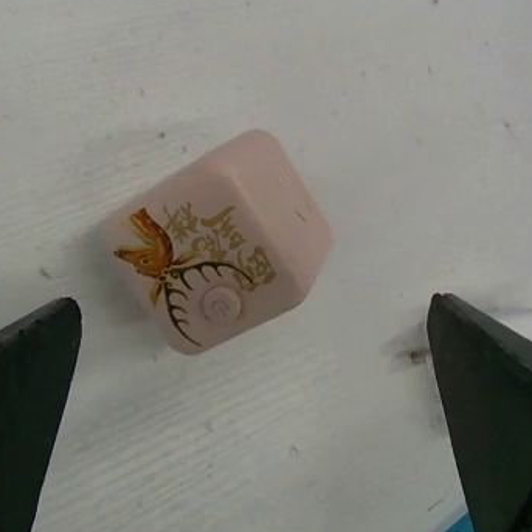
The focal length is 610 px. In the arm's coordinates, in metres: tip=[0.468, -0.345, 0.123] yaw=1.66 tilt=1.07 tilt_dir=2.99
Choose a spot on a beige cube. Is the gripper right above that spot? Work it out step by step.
Beige cube: at (222, 247)
Spot straight below the gripper: (192, 308)
Gap right in the picture ~ 0.006 m
Gap up in the picture ~ 0.020 m
Picture right, in the arm's axes = (cos(yaw), sin(yaw)) = (cos(1.66), sin(1.66)) = (-0.089, 0.996)
Picture up, in the arm's axes = (-sin(yaw), cos(yaw)) = (-0.996, -0.089)
Move = gap right * picture right + gap up * picture up = 0.006 * (-0.089, 0.996) + 0.020 * (-0.996, -0.089) = (-0.020, 0.004) m
New position = tip + move = (0.468, -0.345) + (-0.020, 0.004) = (0.448, -0.341) m
Length of the move = sqrt((-0.020)**2 + 0.004**2) = 0.02040 m
Lined up (within 0.02 m)? 0.02040 >= 0.02, so no
